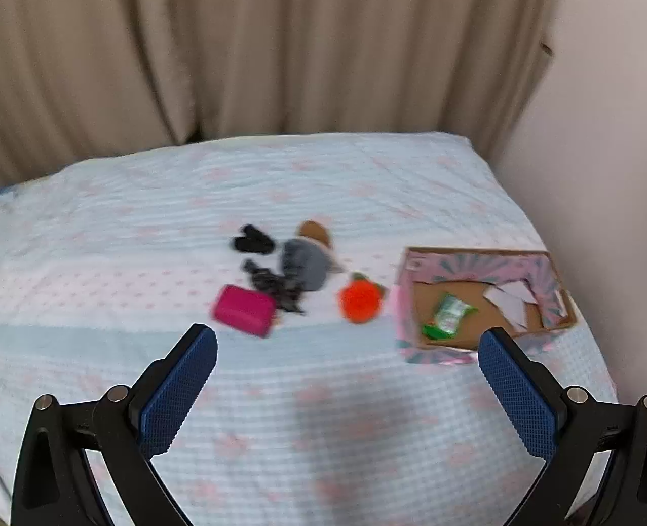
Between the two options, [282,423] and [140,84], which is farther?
[140,84]

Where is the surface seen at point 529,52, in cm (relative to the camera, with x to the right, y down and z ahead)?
(61.5, -63.3, 62.8)

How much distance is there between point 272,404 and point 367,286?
0.259 metres

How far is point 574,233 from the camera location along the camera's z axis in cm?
66.9

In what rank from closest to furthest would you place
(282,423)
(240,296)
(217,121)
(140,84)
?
(282,423), (240,296), (140,84), (217,121)

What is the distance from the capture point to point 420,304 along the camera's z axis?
1.863 feet

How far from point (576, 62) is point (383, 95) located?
1.970 feet

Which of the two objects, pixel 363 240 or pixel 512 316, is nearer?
pixel 512 316

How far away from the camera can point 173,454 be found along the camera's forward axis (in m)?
0.392

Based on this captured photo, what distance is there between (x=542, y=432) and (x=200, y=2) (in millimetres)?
945

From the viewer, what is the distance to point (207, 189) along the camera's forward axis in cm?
74.1

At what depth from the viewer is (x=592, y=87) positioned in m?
0.476

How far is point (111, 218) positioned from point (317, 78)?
681 millimetres

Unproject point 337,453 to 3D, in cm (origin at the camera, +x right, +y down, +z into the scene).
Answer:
(1.5, 29.6, 41.9)

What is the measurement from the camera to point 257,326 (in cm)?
51.1

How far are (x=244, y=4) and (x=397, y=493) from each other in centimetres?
102.4

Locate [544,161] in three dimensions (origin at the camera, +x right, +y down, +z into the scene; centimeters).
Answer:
(68.4, -30.6, 75.1)

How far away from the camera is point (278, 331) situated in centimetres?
54.3

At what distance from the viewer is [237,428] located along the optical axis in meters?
0.434

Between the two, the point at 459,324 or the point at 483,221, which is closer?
the point at 459,324

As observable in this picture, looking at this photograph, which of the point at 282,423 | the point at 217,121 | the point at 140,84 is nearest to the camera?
the point at 282,423

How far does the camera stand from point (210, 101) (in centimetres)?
80.0

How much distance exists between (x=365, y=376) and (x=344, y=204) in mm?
398
